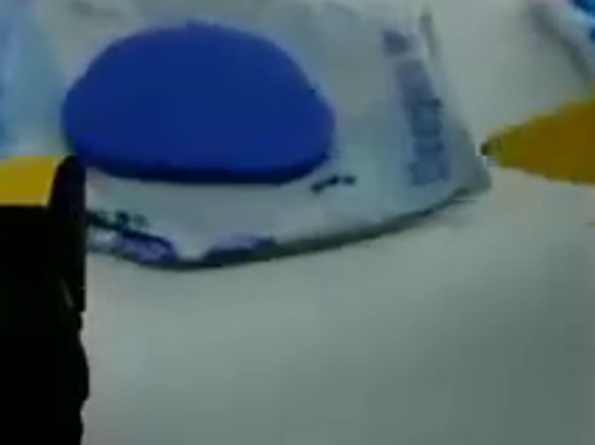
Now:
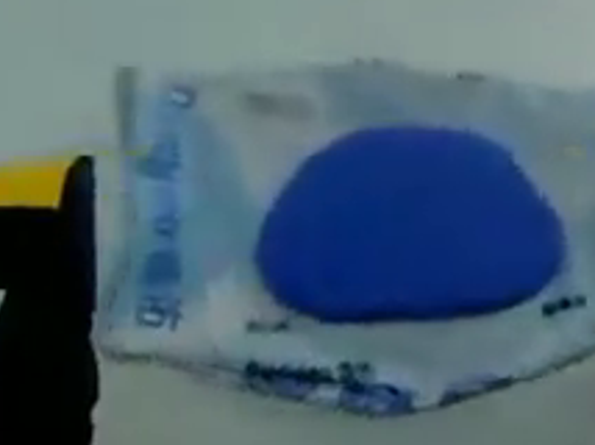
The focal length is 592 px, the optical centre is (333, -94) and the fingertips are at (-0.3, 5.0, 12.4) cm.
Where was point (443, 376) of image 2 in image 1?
[212, 234]
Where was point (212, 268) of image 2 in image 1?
[25, 124]
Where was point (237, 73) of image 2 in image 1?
out of view
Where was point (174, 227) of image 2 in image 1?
out of view
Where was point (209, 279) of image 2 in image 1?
[20, 133]
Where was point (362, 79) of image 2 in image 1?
out of view
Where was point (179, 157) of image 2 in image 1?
[9, 37]
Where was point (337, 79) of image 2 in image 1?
out of view
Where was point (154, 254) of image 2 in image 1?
out of view
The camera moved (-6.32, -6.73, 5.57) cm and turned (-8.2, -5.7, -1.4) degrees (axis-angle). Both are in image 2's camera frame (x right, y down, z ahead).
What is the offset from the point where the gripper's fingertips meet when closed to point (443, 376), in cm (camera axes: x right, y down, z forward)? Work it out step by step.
Same point in image 1: (212, 234)
Lens distortion: too large to triangulate
Depth by eye ~ 14.8 cm
Right of the camera ~ 3.6 cm
Down from the camera ~ 15.6 cm
From the fingertips = (right, down, depth) - fingertips = (3.6, 15.6, 14.8) - (-0.3, 5.0, 12.4) = (3.9, 10.6, 2.4) cm
Would the fingertips close on that exact spot? no
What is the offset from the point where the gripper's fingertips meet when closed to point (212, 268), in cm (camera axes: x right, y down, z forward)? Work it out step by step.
Same point in image 1: (25, 124)
Lens distortion: too large to triangulate
Depth by eye ~ 16.7 cm
Right of the camera ~ -4.0 cm
Down from the camera ~ 12.0 cm
From the fingertips = (right, down, depth) - fingertips = (-4.0, 12.0, 16.7) - (-0.3, 5.0, 12.4) = (-3.7, 7.0, 4.3) cm
Would the fingertips close on that exact spot? no
